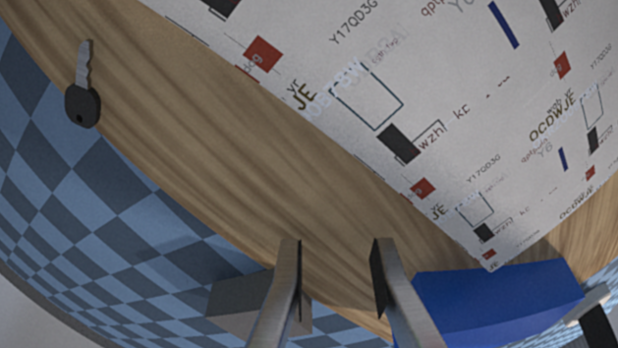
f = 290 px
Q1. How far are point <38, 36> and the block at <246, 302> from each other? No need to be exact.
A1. approx 16 centimeters

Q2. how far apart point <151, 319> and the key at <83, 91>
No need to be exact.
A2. roughly 22 centimeters

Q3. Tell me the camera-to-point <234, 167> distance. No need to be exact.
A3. That's 11 centimeters.

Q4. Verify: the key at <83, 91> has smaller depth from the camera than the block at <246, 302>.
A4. Yep

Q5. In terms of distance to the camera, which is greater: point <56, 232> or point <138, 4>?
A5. Farther: point <56, 232>

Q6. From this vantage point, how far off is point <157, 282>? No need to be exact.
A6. 17 centimeters or so.

